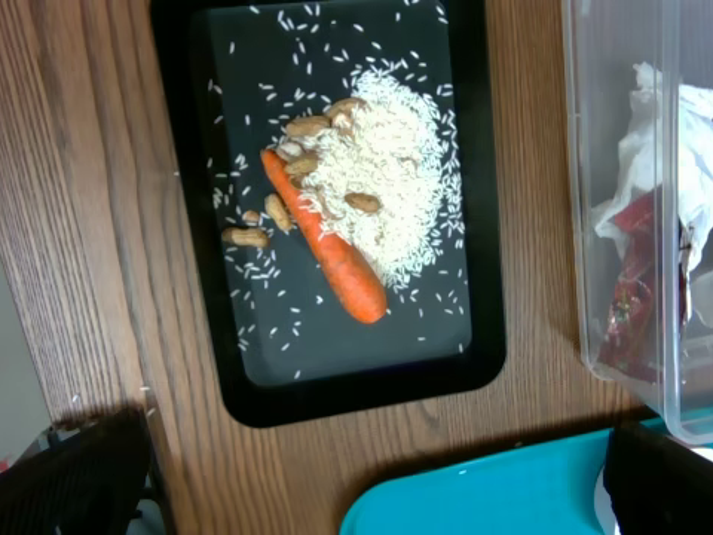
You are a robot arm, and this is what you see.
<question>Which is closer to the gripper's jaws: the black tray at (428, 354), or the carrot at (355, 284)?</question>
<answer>the carrot</answer>
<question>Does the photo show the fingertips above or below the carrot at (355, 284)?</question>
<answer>below</answer>
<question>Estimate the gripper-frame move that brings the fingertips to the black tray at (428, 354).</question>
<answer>36 mm to the right, then 139 mm down, then 219 mm forward</answer>
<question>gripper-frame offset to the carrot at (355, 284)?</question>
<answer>15 mm to the left, then 74 mm down, then 204 mm forward</answer>
